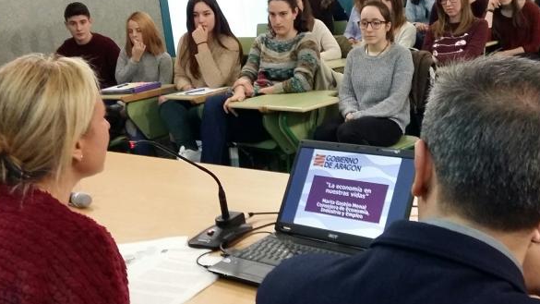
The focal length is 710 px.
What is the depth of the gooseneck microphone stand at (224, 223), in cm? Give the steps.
Edges: (149, 140), (219, 249)
True size: about 34.0 cm
Size in the image = sqrt((219 - 149)^2 + (249 - 140)^2) = 130 px
Distance from the camera = focal length * true size / size in the image = 710 * 34.0 / 130 = 185.7 cm
